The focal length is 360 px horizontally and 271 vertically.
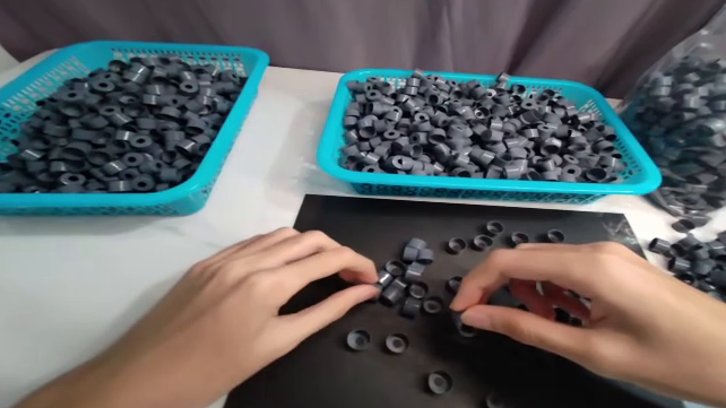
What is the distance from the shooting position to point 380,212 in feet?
1.071

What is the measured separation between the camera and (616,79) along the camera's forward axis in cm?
43.2

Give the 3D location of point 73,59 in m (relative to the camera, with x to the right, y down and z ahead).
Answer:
(-0.300, -0.203, 0.399)

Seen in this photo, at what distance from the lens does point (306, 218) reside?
31.8 centimetres

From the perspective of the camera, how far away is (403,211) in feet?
1.067

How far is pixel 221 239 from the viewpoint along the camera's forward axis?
12.22 inches

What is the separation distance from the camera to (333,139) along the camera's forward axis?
12.03 inches

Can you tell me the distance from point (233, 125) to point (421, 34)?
0.267m

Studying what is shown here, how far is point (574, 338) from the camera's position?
15.9 cm

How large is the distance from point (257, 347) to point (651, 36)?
0.545 m

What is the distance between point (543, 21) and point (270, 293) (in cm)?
43.7

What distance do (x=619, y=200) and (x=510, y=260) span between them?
24.1cm

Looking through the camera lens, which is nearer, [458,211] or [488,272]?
[488,272]

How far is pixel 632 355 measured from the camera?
0.143 meters

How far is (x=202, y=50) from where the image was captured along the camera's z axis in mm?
409

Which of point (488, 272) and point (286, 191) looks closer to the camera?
point (488, 272)

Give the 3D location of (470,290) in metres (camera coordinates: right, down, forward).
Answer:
(0.057, 0.060, 0.191)

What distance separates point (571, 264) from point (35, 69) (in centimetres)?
48.7

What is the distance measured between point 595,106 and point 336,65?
1.070 ft

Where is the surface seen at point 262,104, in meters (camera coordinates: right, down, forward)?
(-0.117, -0.156, 0.426)
